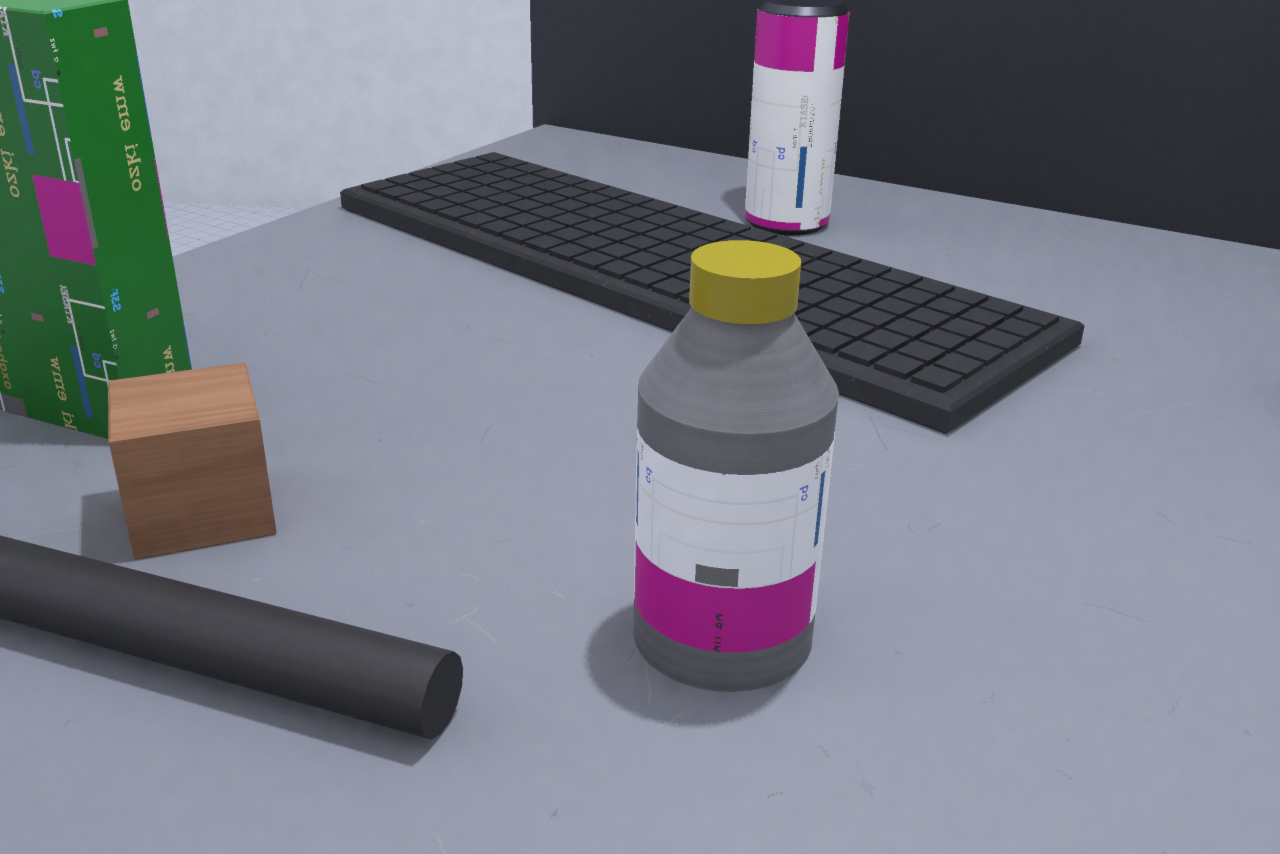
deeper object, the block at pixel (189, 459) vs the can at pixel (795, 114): can
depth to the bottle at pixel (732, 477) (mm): 326
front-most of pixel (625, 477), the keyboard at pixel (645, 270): pixel (625, 477)
